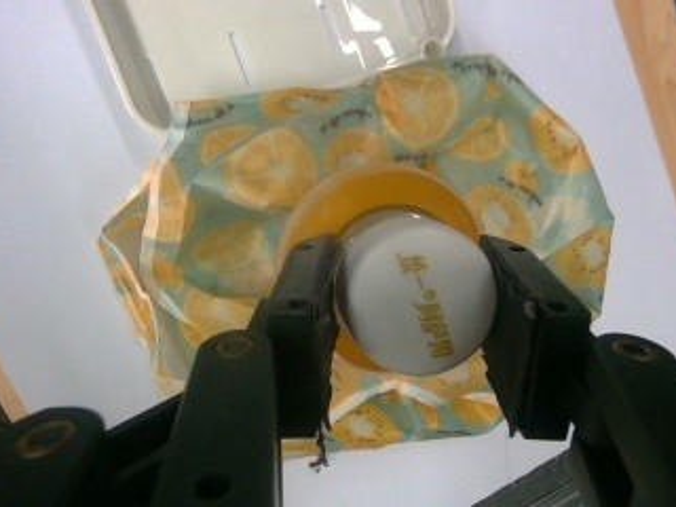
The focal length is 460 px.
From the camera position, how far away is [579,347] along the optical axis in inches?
2.92

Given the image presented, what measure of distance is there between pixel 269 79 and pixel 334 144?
0.086 metres

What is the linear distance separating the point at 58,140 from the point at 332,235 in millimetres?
252

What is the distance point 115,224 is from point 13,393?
0.475 ft

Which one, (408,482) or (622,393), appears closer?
(622,393)

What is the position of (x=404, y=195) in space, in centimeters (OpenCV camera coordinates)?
(2.0, -1.7, 13.3)

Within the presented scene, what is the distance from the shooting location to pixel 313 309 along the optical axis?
0.077 m

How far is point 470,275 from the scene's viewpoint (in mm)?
89

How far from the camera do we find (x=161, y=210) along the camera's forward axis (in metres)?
0.251

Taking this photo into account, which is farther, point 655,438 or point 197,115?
point 197,115

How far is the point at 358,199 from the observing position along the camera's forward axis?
13.1cm

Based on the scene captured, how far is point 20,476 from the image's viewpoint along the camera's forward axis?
0.170ft

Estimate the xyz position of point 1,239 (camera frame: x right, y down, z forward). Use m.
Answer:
(-0.208, -0.009, 0.292)

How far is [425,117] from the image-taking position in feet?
0.859

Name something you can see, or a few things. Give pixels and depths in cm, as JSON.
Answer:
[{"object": "white cap", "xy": [419, 305], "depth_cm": 8.9}, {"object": "bag", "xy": [263, 167], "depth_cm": 23.2}]

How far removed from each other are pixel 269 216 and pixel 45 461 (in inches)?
9.94

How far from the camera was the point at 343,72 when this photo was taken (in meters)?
0.311

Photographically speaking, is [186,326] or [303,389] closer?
[303,389]
